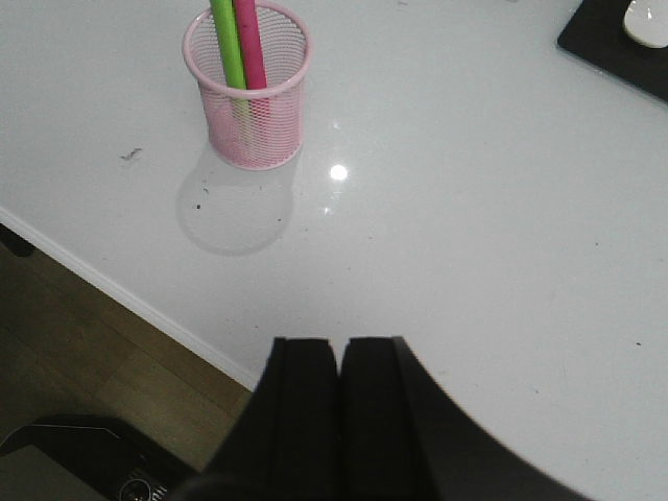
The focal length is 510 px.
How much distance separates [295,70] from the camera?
0.385m

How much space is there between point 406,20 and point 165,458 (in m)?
0.930

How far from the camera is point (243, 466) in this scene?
77 mm

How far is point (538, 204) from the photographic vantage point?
441 mm

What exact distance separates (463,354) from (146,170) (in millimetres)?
291

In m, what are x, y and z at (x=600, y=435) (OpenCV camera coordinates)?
(0.189, 0.138, 0.364)

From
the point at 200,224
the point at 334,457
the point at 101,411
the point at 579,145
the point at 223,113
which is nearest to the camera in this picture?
the point at 334,457

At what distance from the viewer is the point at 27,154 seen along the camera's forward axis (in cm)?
42.3

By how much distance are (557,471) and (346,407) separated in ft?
1.067

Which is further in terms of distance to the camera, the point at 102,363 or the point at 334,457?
the point at 102,363

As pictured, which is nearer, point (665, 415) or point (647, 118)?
point (665, 415)

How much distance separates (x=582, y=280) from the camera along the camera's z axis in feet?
1.358

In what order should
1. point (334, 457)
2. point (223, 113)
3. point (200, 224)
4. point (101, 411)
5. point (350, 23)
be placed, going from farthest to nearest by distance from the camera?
point (101, 411)
point (350, 23)
point (200, 224)
point (223, 113)
point (334, 457)

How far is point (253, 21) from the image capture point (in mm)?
369

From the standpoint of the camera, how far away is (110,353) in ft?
3.805

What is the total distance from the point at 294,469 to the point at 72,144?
0.426 metres

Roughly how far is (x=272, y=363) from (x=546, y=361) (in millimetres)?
336

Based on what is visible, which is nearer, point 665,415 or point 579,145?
point 665,415

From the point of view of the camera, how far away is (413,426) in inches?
3.32

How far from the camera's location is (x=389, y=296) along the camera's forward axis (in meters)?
0.395

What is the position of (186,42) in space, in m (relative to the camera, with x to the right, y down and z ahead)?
(-0.099, -0.134, 0.354)

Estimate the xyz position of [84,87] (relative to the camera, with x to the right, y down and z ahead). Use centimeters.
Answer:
(-21.7, -13.3, 45.5)

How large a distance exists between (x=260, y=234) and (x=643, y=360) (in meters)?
0.307
